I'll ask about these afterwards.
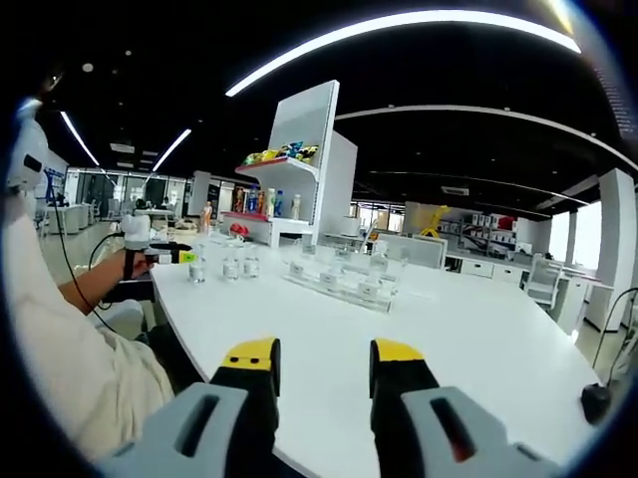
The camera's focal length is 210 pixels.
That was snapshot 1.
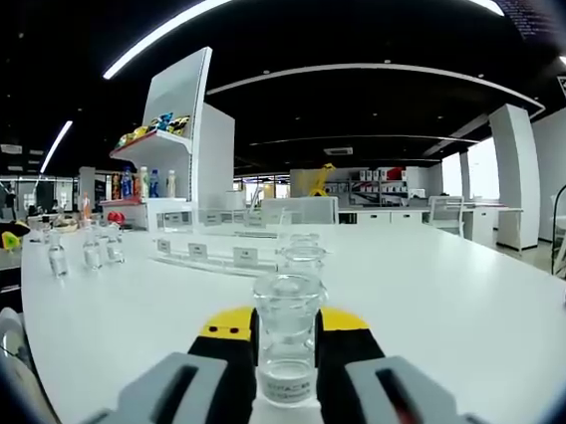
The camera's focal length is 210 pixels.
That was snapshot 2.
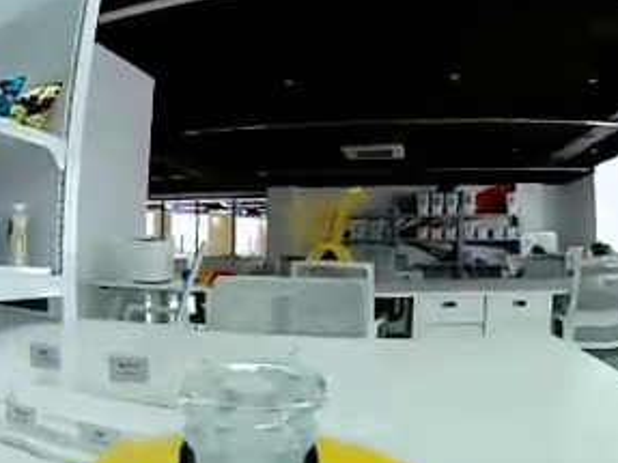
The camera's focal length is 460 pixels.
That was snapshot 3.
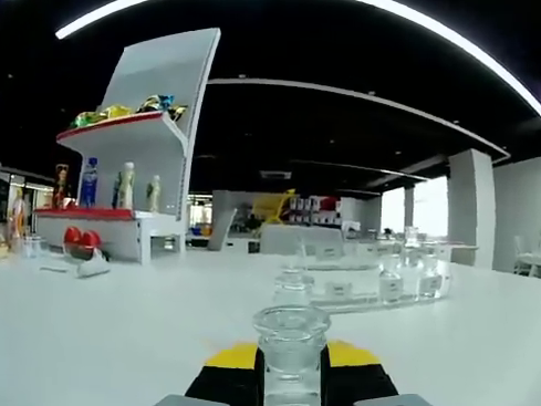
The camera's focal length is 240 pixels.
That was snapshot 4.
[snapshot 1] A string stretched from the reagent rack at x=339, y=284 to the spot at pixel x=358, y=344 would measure 22.2 cm.
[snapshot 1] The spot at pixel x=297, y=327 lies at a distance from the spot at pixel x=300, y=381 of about 13.9 cm.
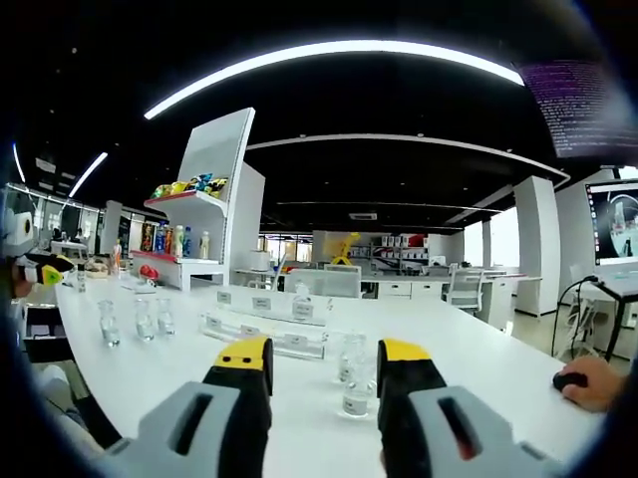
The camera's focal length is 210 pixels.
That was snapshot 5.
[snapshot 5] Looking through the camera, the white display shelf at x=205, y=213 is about 120.2 cm away.
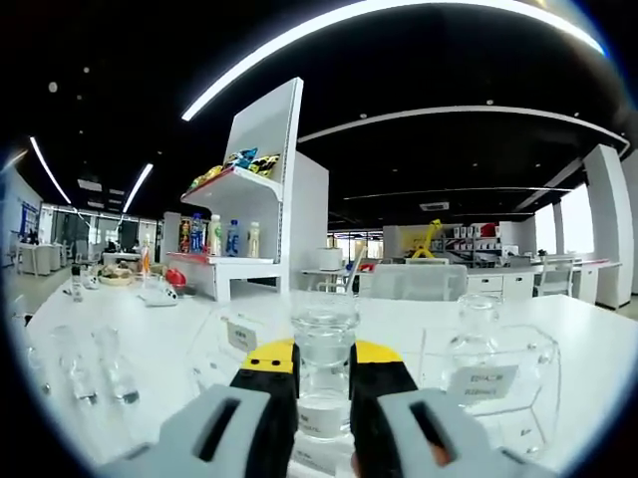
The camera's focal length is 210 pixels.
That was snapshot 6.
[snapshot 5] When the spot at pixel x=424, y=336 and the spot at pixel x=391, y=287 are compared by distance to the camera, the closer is the spot at pixel x=424, y=336.
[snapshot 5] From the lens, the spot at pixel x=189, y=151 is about 143.4 cm away.
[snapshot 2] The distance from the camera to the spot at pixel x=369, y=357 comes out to 5.7 cm.
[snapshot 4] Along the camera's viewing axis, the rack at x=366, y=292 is 35.6 cm out.
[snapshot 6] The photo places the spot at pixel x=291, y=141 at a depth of 104.6 cm.
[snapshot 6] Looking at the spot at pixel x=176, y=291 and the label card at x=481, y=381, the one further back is the spot at pixel x=176, y=291.
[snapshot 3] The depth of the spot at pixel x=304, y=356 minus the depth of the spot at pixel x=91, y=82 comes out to -206.3 cm.
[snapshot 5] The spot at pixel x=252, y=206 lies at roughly 362.1 cm from the camera.
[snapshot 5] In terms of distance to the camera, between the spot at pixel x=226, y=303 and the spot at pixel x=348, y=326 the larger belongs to the spot at pixel x=348, y=326.
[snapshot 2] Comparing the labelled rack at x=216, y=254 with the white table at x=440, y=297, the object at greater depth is the labelled rack.
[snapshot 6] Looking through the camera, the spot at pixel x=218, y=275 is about 68.6 cm away.
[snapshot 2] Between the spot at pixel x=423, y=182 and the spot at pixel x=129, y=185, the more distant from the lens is the spot at pixel x=423, y=182.
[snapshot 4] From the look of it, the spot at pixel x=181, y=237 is 102.6 cm from the camera.
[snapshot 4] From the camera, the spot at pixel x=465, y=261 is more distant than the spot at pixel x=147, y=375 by 285.6 cm.
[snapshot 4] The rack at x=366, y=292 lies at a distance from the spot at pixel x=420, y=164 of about 538.4 cm.
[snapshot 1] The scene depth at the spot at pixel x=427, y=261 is 118.9 cm.
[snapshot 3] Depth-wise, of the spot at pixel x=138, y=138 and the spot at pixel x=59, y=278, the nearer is the spot at pixel x=59, y=278.
